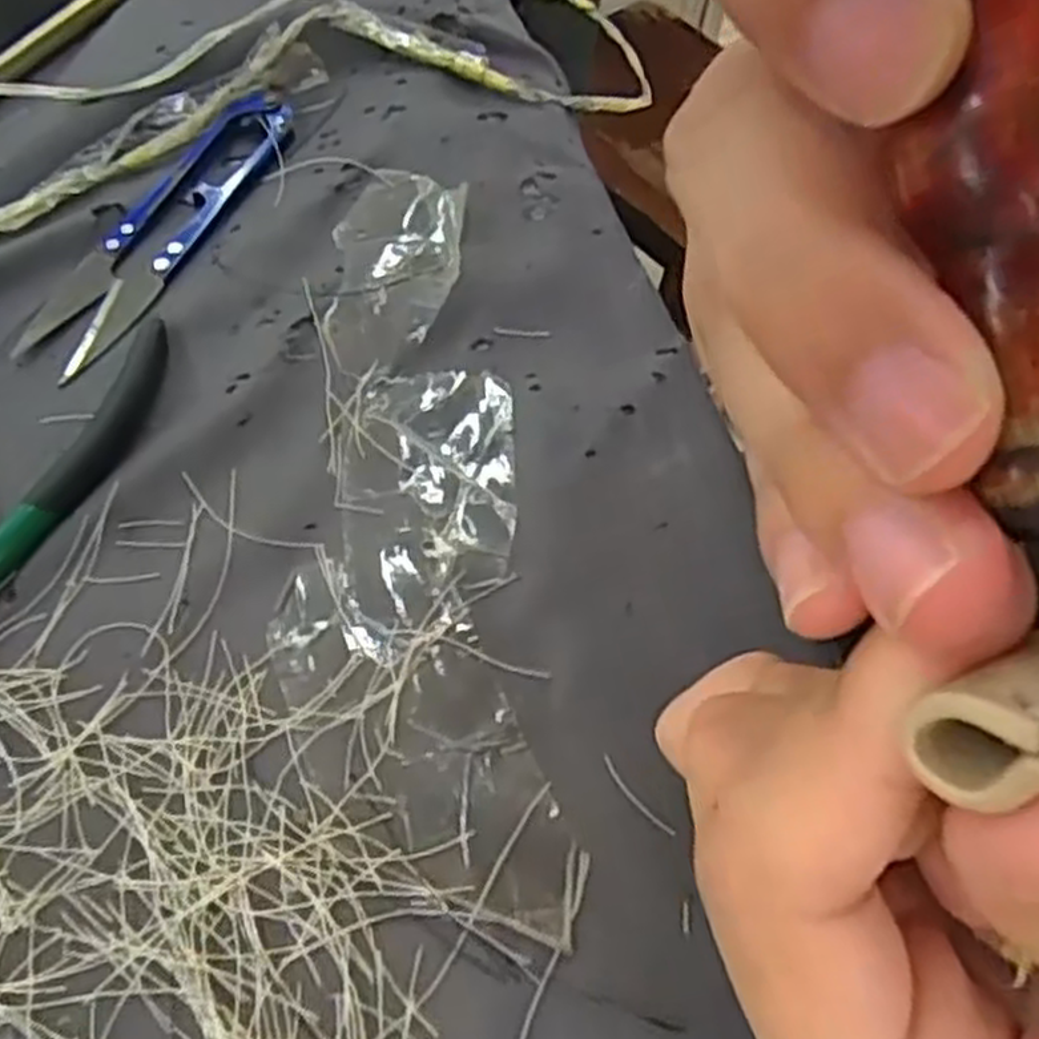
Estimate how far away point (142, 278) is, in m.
0.289
